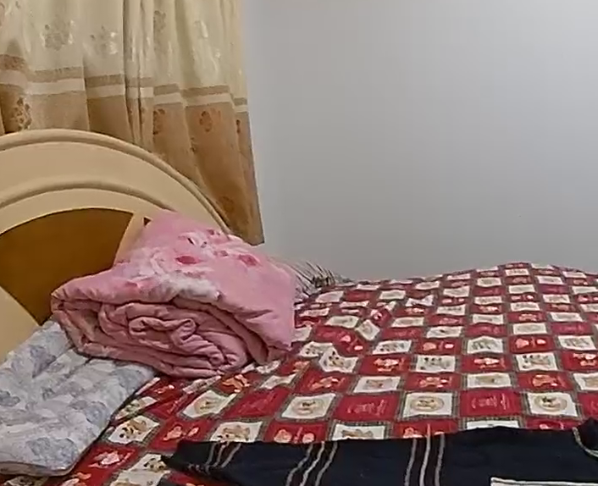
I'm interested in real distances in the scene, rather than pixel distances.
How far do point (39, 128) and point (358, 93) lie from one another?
1.578m

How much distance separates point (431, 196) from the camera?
2315mm

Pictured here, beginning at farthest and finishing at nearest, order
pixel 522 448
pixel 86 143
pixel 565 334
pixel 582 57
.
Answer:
pixel 582 57, pixel 86 143, pixel 565 334, pixel 522 448

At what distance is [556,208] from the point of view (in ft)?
7.194

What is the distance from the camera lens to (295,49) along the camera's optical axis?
93.76 inches

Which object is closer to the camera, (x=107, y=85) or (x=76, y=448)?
(x=76, y=448)

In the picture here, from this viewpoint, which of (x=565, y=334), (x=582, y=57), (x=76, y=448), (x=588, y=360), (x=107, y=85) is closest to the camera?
(x=76, y=448)

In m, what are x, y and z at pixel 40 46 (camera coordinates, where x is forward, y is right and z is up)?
(1.076, -0.638, 0.487)

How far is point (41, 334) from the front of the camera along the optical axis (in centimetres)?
97.9

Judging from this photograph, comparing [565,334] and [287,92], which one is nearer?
[565,334]

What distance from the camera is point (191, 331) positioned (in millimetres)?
1003

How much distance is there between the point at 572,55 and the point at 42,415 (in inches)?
95.99

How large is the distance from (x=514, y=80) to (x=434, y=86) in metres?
0.372

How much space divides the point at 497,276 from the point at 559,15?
56.55 inches

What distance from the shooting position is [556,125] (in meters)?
2.152

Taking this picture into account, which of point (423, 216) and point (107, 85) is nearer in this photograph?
point (107, 85)

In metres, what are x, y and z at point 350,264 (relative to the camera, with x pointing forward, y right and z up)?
(2.438, 0.241, -0.102)

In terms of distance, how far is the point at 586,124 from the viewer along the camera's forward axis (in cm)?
211.5

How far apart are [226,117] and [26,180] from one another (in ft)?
3.171

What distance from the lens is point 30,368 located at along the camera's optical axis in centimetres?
91.3

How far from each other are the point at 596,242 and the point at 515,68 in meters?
0.919

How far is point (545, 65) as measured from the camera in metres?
2.128

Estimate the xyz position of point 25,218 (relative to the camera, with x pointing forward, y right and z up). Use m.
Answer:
(1.002, -0.589, 0.076)
